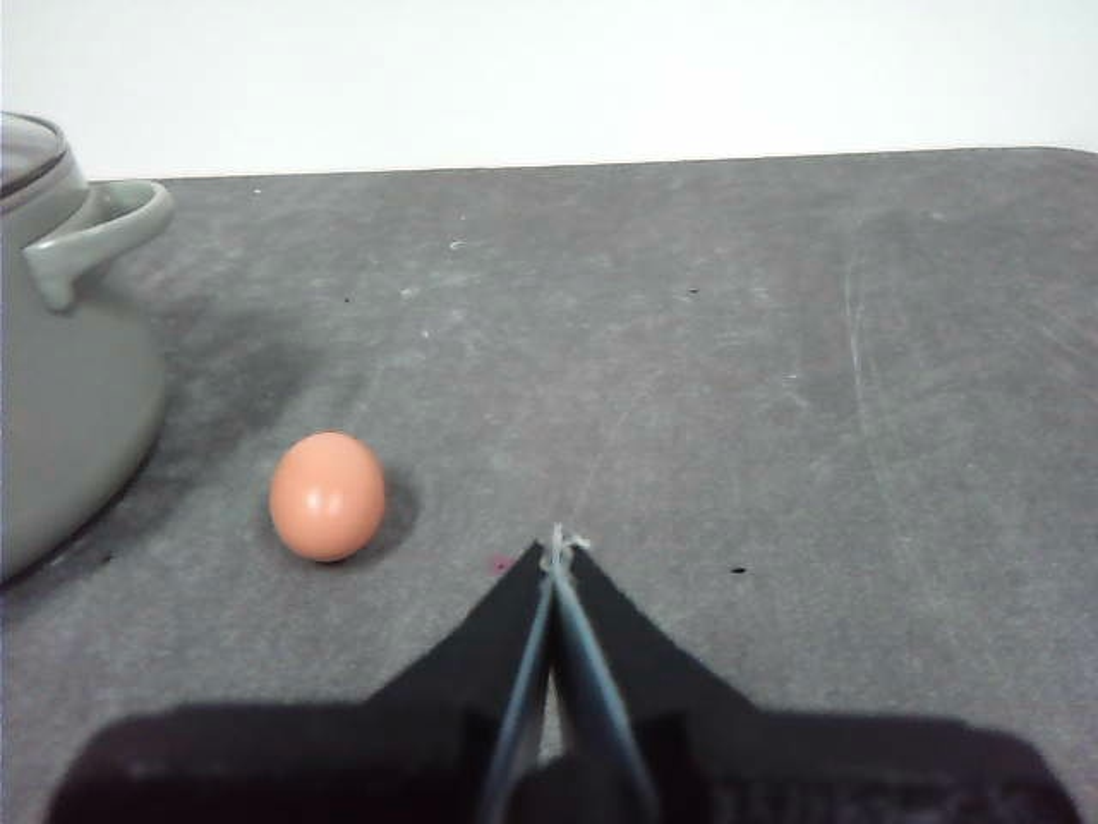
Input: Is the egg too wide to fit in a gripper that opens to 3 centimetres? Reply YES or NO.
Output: YES
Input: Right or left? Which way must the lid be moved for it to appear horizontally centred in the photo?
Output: Right
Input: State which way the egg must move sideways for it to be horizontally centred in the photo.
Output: Right
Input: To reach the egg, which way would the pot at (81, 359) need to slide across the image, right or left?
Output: Right
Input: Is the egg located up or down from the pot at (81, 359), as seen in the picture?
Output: Down
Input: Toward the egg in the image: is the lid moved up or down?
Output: Down
